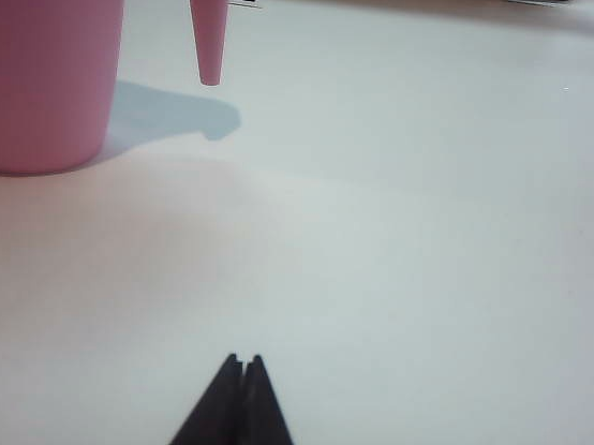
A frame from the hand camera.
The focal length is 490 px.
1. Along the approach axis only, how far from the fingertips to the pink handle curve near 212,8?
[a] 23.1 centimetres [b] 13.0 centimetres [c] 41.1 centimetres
a
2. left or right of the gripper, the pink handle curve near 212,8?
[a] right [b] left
b
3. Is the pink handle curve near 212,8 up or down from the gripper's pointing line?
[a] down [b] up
b
